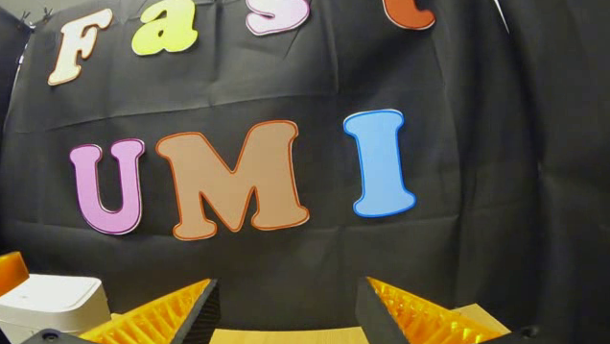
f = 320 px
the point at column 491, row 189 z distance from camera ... 718 millimetres
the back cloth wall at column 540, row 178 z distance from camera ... 704 millimetres
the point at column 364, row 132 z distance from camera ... 750 millimetres
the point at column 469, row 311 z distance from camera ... 707 millimetres
